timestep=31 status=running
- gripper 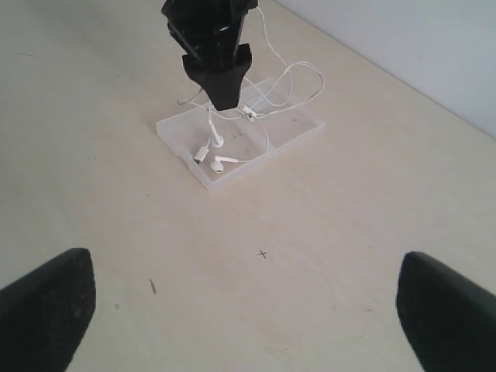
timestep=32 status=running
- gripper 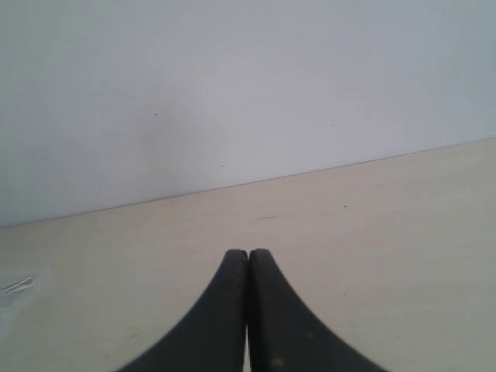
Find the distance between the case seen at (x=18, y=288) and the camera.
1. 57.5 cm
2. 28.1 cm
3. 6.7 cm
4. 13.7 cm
1
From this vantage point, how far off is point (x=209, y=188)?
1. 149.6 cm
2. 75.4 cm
2
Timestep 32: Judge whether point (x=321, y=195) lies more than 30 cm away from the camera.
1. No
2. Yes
2
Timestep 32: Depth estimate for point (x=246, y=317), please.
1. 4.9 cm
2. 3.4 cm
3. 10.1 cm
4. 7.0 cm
3
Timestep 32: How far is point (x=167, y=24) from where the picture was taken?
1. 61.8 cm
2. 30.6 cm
1
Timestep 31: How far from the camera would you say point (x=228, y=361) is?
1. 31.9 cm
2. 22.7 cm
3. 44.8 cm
1
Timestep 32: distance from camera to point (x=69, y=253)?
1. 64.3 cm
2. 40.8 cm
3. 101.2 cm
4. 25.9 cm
1
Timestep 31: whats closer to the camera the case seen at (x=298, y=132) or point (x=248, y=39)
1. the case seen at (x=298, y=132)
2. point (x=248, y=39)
1
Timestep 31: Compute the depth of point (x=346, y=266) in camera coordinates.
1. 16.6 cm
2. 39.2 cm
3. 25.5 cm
2
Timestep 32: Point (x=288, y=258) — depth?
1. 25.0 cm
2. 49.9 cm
2
